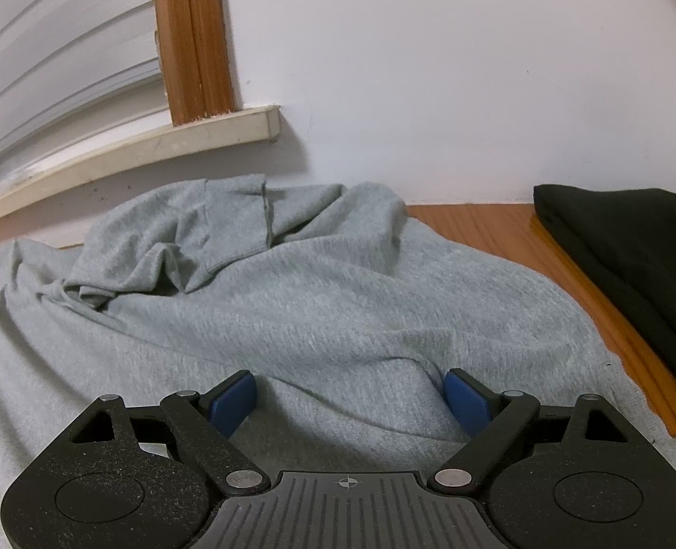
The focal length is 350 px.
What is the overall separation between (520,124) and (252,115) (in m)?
0.255

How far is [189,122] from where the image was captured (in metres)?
0.299

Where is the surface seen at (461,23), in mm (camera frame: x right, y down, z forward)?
(109, -233, 249)

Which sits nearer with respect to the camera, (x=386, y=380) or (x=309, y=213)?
(x=386, y=380)

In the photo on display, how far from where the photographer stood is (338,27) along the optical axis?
0.854 feet

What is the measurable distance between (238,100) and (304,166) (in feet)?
0.308

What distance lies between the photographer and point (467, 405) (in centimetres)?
10.4

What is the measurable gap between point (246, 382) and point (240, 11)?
0.317 meters

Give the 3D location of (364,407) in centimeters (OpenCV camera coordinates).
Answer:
(1.0, 5.0, 12.5)

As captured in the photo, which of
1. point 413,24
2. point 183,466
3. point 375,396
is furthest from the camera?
point 413,24

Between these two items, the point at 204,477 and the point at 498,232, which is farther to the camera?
the point at 498,232

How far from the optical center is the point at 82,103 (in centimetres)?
34.2

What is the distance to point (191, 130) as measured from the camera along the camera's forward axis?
28.6 cm

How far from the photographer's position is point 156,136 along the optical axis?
0.943 ft

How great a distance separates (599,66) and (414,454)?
1.321 feet

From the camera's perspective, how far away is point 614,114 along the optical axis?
0.268 m

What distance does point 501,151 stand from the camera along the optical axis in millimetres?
312

